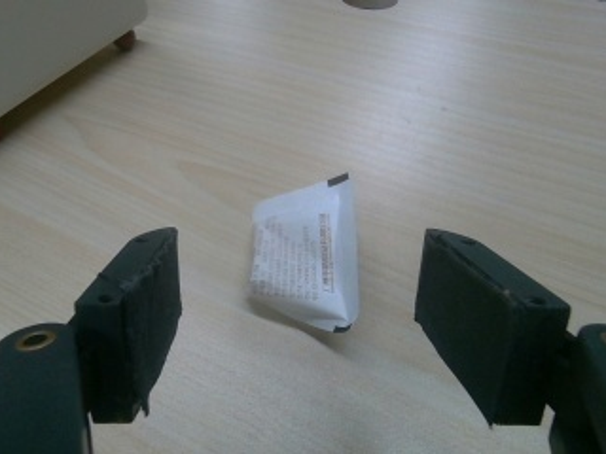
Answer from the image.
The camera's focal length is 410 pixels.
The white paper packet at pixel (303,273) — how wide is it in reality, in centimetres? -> Roughly 4 cm.
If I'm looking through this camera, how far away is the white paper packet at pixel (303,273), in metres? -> Roughly 0.16 m.
